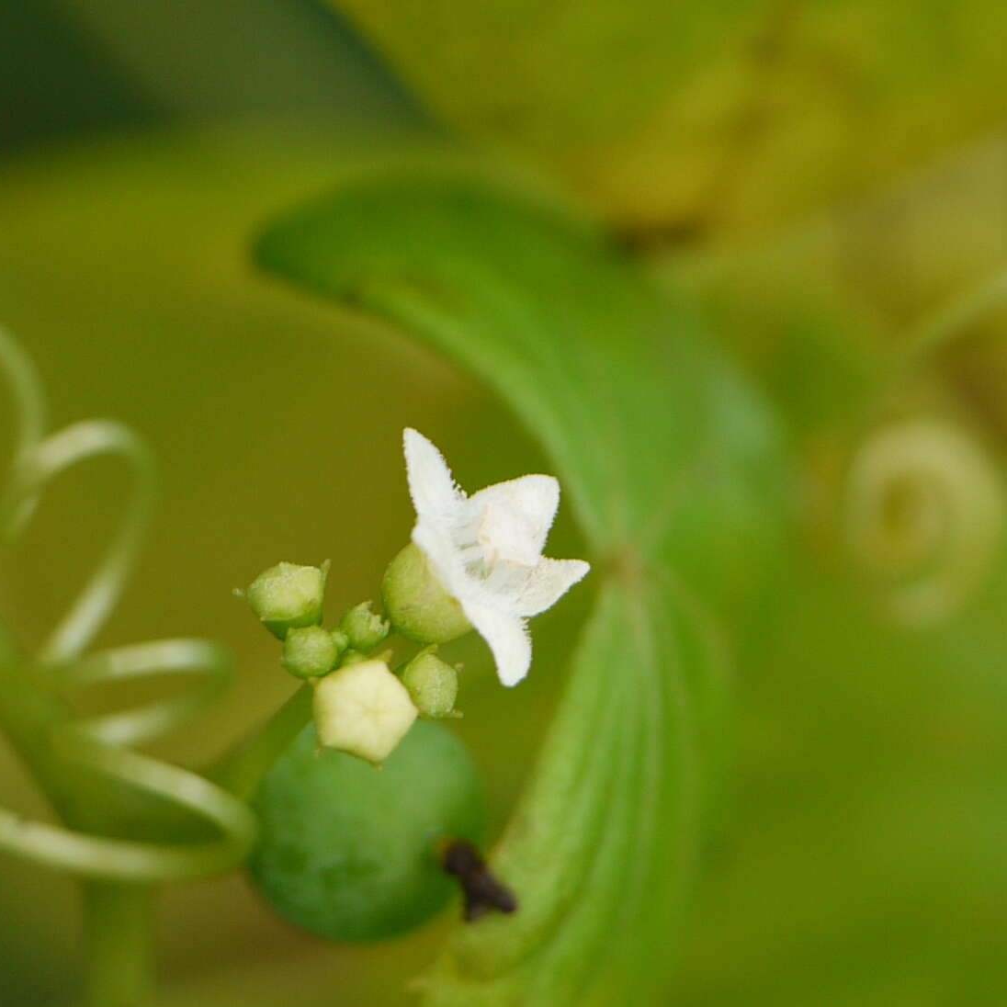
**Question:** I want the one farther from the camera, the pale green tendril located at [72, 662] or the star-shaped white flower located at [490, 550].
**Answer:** The pale green tendril

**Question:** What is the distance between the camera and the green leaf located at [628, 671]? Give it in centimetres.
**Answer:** About 13.1 centimetres

